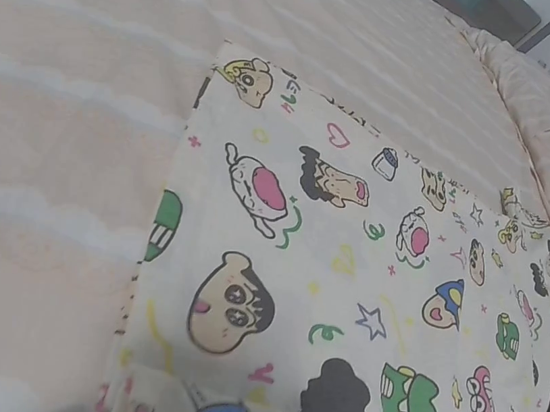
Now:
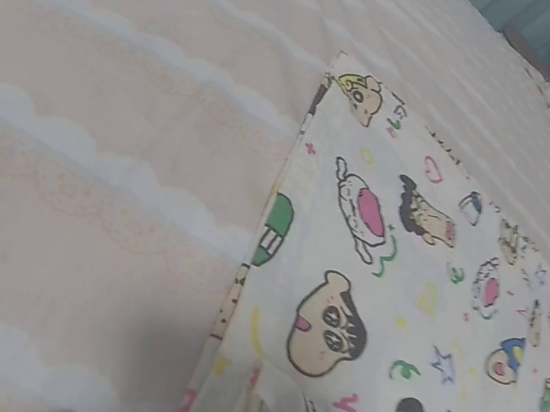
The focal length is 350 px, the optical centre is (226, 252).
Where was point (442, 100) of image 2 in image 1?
[347, 65]
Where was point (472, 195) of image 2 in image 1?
[385, 152]
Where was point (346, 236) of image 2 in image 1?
[243, 216]
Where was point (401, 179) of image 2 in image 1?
[301, 150]
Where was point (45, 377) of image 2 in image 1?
out of view
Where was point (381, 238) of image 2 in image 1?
[282, 211]
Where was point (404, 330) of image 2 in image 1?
[319, 294]
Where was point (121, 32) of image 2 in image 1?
[4, 70]
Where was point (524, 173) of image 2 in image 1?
[448, 120]
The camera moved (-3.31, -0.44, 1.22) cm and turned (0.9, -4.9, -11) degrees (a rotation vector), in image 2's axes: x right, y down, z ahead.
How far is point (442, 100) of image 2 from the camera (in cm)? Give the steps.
In image 1: (347, 65)
Lens distortion: too large to triangulate
Depth by eye ≈ 30.5 cm
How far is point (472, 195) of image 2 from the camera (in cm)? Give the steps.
In image 1: (385, 152)
Lens distortion: too large to triangulate
Depth by eye ≈ 26.0 cm
